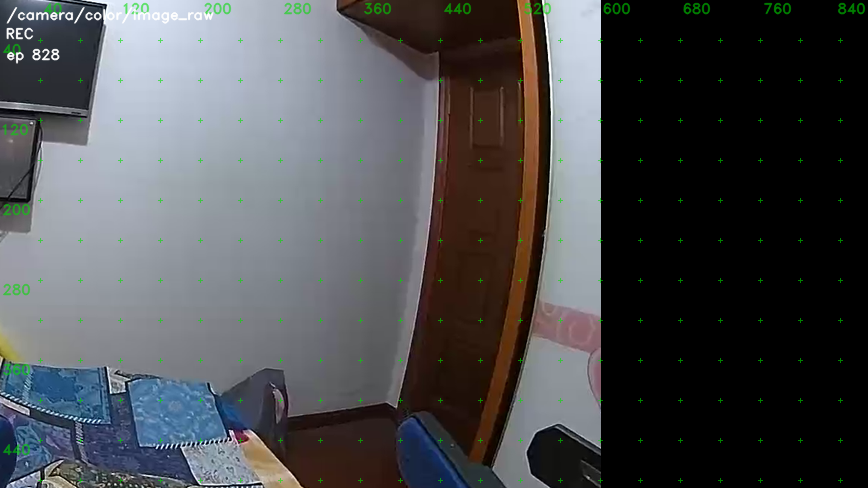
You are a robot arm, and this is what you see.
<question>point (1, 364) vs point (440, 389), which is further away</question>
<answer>Point (440, 389) is deeper.</answer>
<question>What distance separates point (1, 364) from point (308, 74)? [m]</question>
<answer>~1.67 m</answer>
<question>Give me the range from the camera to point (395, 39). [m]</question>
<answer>Around 2.26 m.</answer>
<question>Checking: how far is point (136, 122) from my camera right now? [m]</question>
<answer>About 1.55 m from the camera.</answer>
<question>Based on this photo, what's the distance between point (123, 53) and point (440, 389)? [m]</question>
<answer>2.04 m</answer>
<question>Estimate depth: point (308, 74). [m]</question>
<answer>It's roughly 1.96 m from the lens.</answer>
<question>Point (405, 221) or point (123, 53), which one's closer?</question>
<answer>That would be point (123, 53).</answer>
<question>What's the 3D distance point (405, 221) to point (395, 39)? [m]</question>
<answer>I get 0.97 m.</answer>
